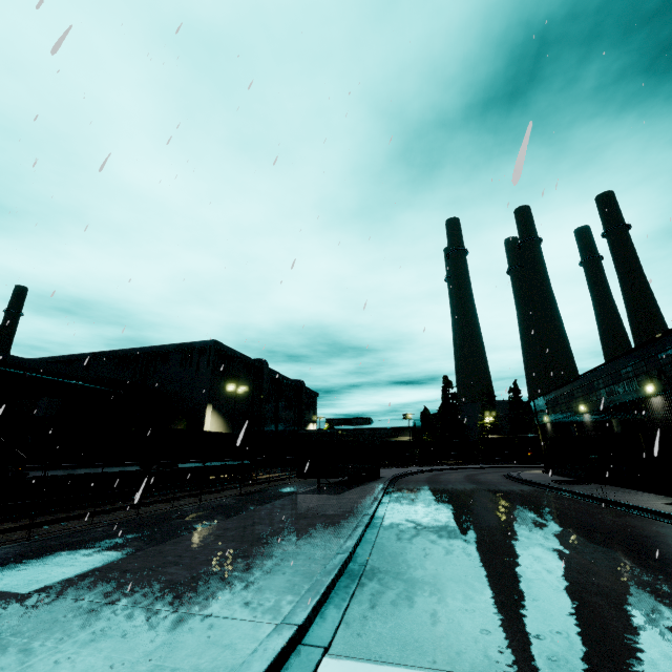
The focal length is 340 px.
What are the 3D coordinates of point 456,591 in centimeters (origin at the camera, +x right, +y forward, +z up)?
(239, 667, -507)

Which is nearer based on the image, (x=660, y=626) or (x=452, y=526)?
(x=660, y=626)

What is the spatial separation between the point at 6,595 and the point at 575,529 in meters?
15.6

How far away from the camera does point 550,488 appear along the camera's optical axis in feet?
77.4

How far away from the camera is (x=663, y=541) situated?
400 inches

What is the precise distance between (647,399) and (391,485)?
57.8ft

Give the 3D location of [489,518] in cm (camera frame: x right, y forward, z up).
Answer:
(638, 1393, -755)

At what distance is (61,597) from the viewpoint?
592cm

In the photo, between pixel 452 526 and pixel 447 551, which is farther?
pixel 452 526

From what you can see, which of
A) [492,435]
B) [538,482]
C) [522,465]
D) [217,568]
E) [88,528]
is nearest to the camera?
[217,568]

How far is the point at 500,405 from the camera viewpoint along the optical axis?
77.1m

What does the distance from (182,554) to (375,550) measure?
5103mm

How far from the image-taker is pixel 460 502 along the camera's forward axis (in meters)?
18.3

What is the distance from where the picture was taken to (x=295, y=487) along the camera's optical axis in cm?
2706

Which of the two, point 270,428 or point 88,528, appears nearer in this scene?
point 88,528

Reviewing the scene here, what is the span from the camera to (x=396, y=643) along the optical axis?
489 centimetres

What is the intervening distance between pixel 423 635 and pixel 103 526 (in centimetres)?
1269

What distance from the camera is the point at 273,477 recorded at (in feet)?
109

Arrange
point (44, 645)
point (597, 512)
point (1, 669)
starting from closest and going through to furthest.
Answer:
point (1, 669) < point (44, 645) < point (597, 512)

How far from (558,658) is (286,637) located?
3644 millimetres

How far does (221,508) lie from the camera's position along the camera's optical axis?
16.7m

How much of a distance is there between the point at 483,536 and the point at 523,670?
24.8 feet

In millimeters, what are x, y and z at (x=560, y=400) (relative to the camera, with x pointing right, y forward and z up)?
(21110, 31641, -6081)
